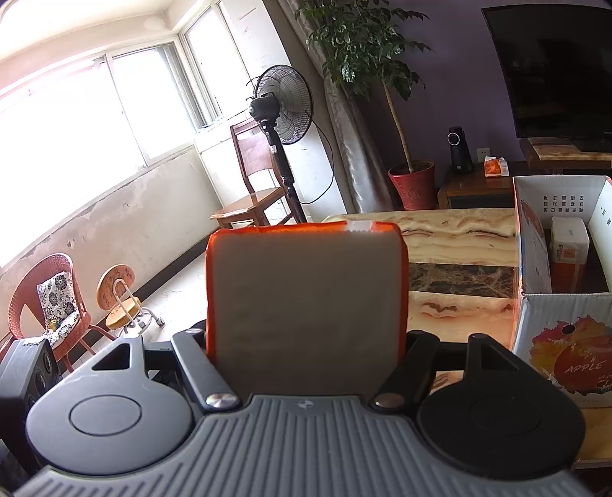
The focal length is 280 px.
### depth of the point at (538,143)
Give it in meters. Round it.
0.99

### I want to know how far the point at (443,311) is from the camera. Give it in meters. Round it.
0.50

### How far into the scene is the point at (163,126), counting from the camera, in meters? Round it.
2.34

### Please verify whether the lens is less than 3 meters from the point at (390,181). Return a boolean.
true

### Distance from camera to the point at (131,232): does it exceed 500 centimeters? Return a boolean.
false

